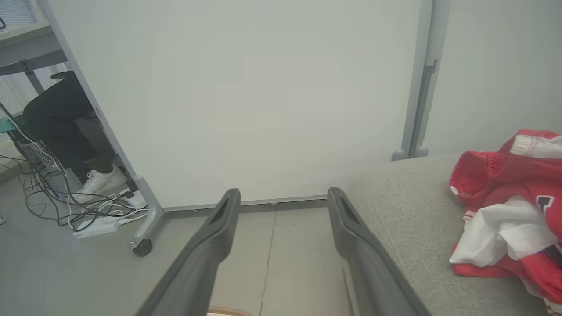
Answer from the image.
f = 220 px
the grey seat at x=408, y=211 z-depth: 33 centimetres
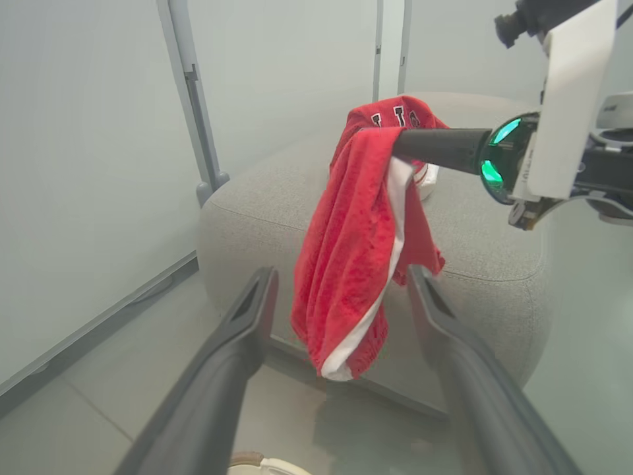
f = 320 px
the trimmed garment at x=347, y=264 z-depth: 22 centimetres
